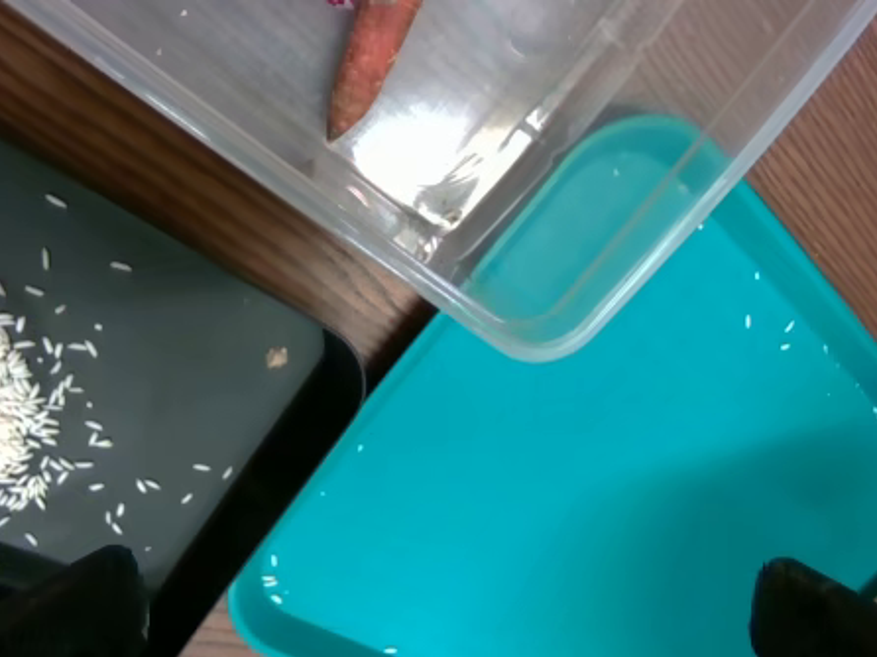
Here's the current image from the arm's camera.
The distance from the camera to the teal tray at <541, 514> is 0.33 m.
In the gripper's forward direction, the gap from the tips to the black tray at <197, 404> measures 0.15 m.
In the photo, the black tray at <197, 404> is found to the left of the gripper.
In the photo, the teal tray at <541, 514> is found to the right of the gripper.
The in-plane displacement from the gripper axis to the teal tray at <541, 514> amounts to 0.05 m to the right and 0.15 m down.
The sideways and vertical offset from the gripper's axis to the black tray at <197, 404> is 0.10 m to the left and 0.06 m down.
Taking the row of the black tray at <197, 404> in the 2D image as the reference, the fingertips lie below it.
